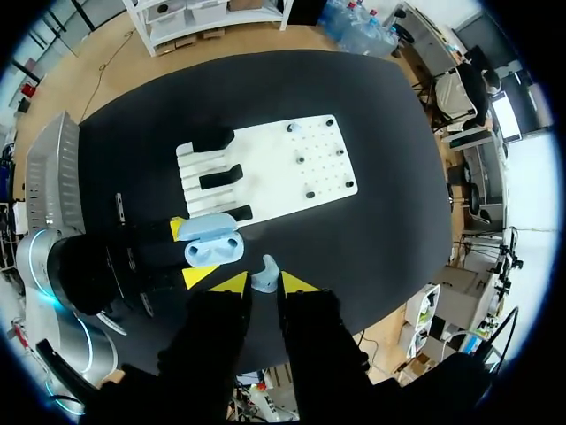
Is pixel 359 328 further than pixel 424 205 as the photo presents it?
No

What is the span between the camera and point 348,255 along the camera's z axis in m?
0.32

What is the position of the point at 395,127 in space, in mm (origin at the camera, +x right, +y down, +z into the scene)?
(299, -192, 349)

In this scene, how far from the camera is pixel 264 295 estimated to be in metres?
0.30

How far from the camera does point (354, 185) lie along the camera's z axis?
0.32 metres

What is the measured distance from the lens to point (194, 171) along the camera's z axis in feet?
0.92

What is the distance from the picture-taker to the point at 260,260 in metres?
0.30

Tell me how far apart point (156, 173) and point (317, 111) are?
316 millimetres

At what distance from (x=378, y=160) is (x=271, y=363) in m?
0.49

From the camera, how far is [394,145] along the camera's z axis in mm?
346

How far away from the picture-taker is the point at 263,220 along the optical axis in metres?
0.30

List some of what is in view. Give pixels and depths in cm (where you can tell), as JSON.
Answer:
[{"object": "small light-blue earbud", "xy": [264, 277]}, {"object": "case", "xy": [213, 246], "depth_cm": 14.1}]

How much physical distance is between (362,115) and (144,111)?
0.45 m

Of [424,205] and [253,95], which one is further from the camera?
[424,205]

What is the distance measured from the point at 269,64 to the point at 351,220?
0.36 meters

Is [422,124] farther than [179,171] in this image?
Yes

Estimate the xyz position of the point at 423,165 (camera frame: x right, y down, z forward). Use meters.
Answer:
(0.396, -0.109, 0.362)

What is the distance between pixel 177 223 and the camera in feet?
0.47
